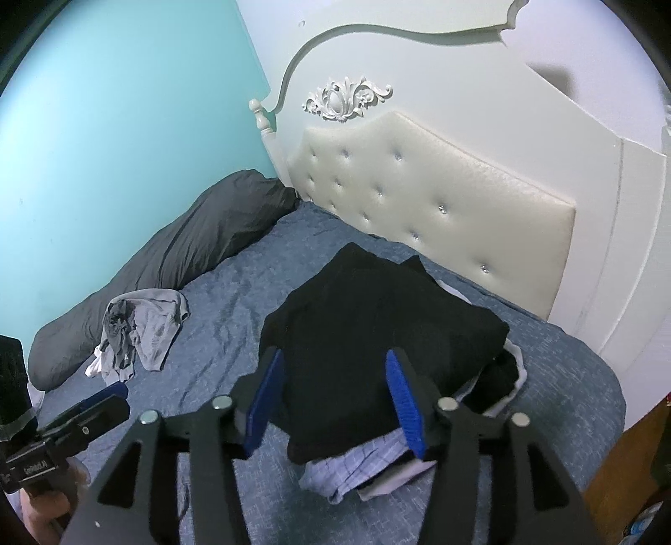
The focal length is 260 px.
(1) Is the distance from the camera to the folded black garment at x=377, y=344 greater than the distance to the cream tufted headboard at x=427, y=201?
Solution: No.
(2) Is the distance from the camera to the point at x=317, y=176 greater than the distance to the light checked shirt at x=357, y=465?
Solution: Yes.
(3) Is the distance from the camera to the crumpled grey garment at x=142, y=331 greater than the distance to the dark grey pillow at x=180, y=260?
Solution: No.
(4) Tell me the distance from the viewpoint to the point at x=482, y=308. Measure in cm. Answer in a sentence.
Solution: In this image, the depth of the point at x=482, y=308 is roughly 21.2 cm.
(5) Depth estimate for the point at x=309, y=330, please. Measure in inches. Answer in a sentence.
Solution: From the lens, the point at x=309, y=330 is about 11.1 in away.
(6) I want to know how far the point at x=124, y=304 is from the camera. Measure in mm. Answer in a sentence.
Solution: From where the picture was taken, the point at x=124, y=304 is about 787 mm away.
